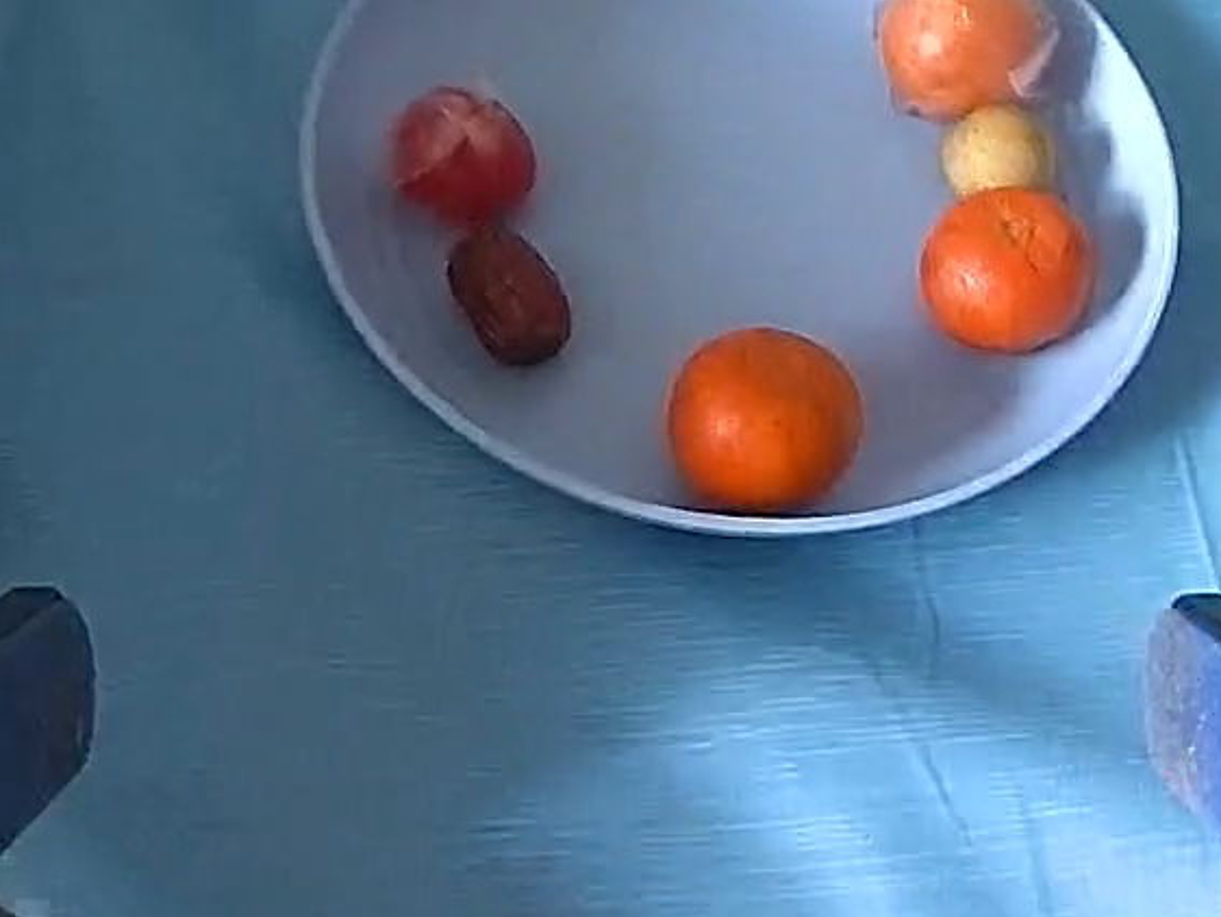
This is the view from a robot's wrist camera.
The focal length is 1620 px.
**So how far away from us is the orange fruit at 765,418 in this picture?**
30.9 cm

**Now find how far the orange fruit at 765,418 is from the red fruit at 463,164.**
9.1 cm

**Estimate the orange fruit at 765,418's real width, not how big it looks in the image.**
3.9 cm

